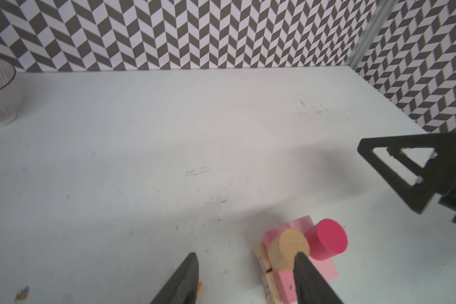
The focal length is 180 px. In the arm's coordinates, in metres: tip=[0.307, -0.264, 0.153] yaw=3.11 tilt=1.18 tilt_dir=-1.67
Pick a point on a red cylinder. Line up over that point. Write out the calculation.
Red cylinder: at (326, 236)
Spot straight below the gripper: (221, 295)
Error right in the picture: about 0.087 m
Error up in the picture: about 0.035 m
Picture right, in the arm's axes = (cos(yaw), sin(yaw)) = (cos(3.11), sin(3.11)) = (-1.000, 0.032)
Picture up, in the arm's axes = (-sin(yaw), cos(yaw)) = (-0.032, -1.000)
Move = error right * picture right + error up * picture up = 0.087 * (-1.000, 0.032) + 0.035 * (-0.032, -1.000) = (-0.088, -0.032) m
New position = tip + move = (0.307, -0.264) + (-0.088, -0.032) = (0.219, -0.296) m
Distance to move = sqrt((-0.088)^2 + (-0.032)^2) = 0.094 m
Lined up to begin with (within 0.02 m)? 0.094 >= 0.02, so no
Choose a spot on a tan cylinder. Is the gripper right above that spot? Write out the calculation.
Tan cylinder: at (289, 243)
Spot straight below the gripper: (221, 295)
Error right in the picture: about 0.049 m
Error up in the picture: about 0.027 m
Picture right, in the arm's axes = (cos(yaw), sin(yaw)) = (cos(3.11), sin(3.11)) = (-1.000, 0.032)
Picture up, in the arm's axes = (-sin(yaw), cos(yaw)) = (-0.032, -1.000)
Move = error right * picture right + error up * picture up = 0.049 * (-1.000, 0.032) + 0.027 * (-0.032, -1.000) = (-0.050, -0.025) m
New position = tip + move = (0.307, -0.264) + (-0.050, -0.025) = (0.257, -0.289) m
Distance to move = sqrt((-0.050)^2 + (-0.025)^2) = 0.056 m
Lined up (within 0.02 m)? 0.056 >= 0.02, so no
